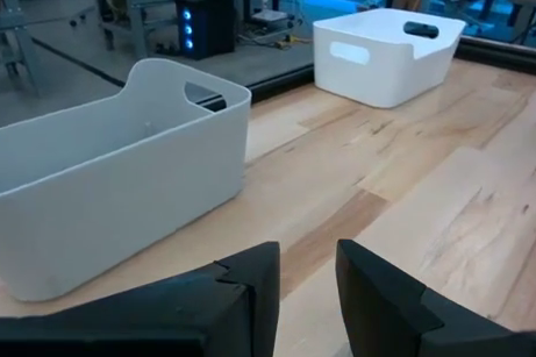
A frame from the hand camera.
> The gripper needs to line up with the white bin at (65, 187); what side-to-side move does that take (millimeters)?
About 115 millimeters left, I think.
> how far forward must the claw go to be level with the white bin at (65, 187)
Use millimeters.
81 millimeters in the pointing direction.
